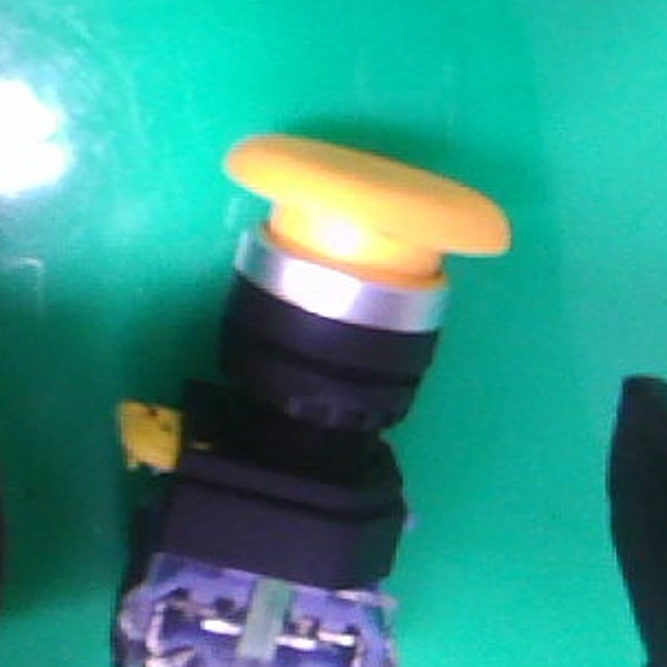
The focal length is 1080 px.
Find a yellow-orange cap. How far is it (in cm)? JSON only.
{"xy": [381, 219], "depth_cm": 11.6}
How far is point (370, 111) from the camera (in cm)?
13.6
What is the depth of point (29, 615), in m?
0.134
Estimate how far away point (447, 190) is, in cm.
12.3
